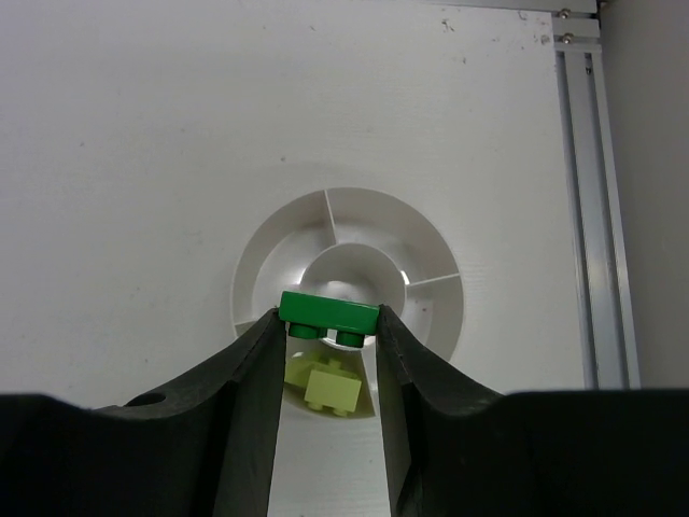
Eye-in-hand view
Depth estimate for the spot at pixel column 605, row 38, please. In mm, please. 450 mm
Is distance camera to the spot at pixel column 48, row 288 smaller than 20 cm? no
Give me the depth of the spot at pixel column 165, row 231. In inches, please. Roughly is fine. 14 in
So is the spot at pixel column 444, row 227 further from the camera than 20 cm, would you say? yes
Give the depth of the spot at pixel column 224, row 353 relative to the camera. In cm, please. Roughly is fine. 10 cm
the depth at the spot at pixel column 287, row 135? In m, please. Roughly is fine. 0.38 m
